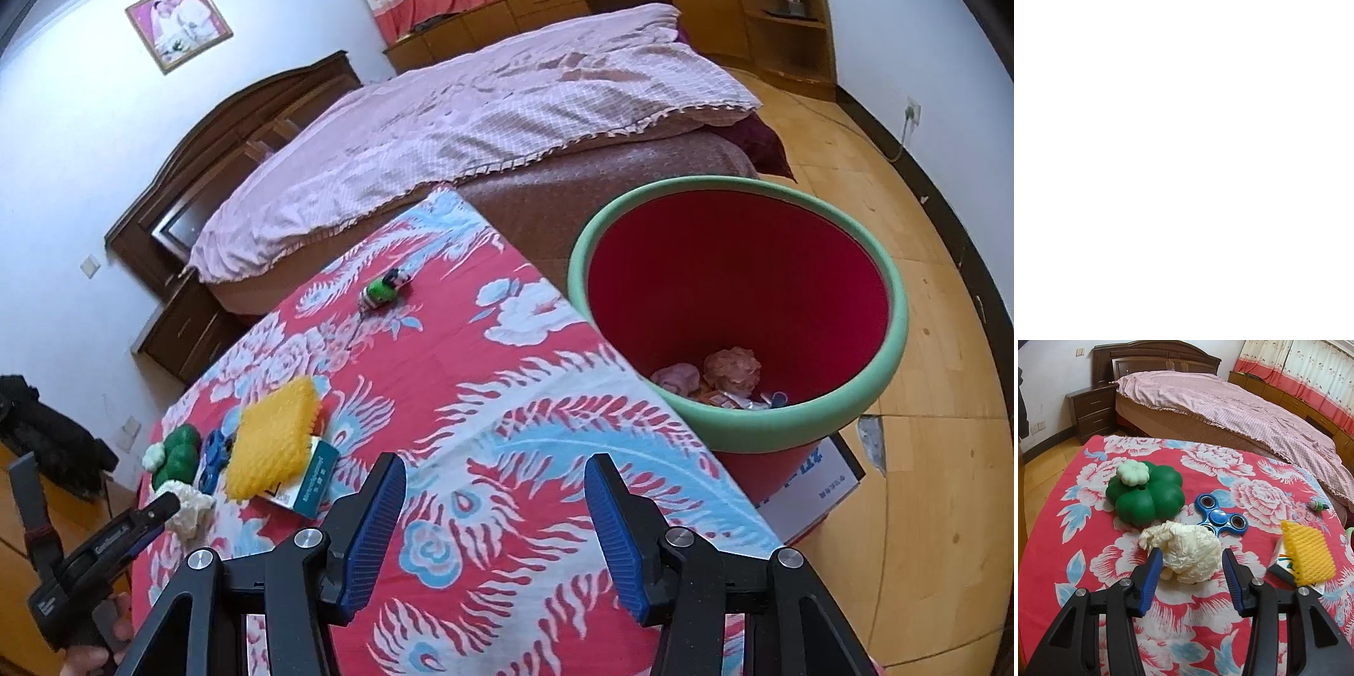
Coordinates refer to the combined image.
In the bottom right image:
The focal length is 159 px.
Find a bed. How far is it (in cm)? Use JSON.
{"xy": [1221, 407], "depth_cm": 73.5}
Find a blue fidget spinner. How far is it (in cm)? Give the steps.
Pixel: (1220, 517)
Edges: (1194, 502), (1241, 534)
Span in the image = √((1241 - 1194)² + (534 - 502)²) = 57 px
Actual span ≈ 6.8 cm
Depth = focal length × actual span / span in the image = 159 × 6.8 / 57 = 19.0 cm
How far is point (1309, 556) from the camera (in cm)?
13.8
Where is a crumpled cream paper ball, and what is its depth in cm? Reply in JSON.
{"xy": [1188, 549], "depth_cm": 12.4}
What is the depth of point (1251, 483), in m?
0.25
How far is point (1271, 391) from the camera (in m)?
1.99
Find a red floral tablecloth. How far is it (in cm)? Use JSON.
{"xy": [1067, 547], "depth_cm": 13.1}
